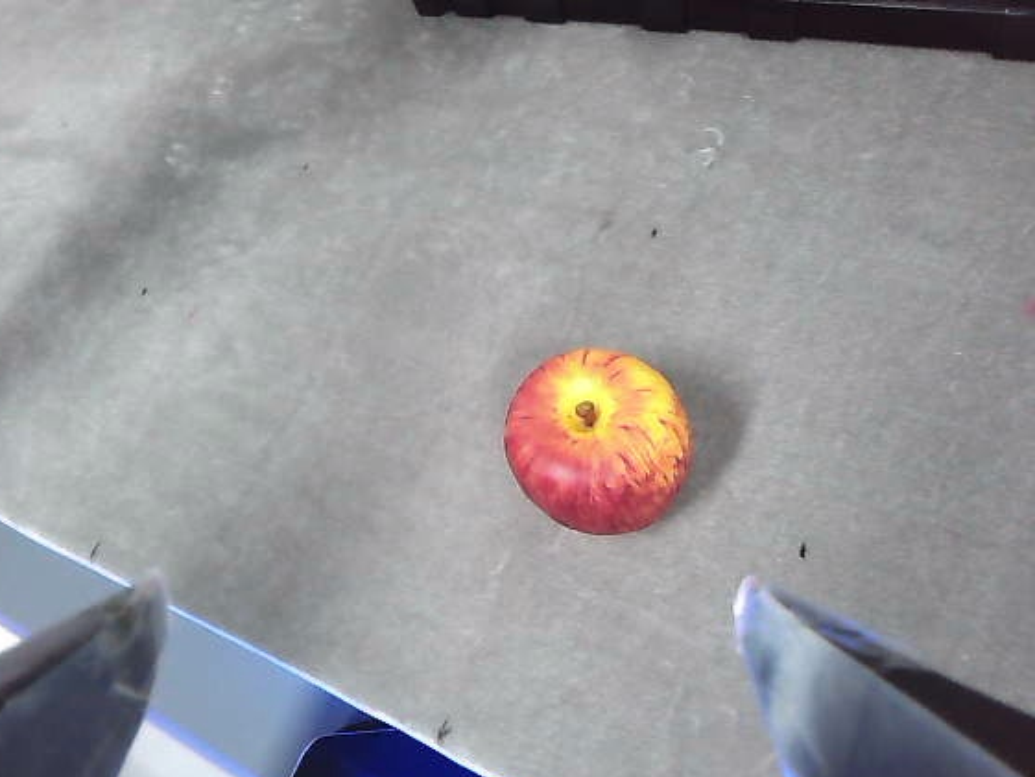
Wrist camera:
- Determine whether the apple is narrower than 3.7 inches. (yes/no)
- yes
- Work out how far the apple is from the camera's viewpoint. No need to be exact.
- 12 inches
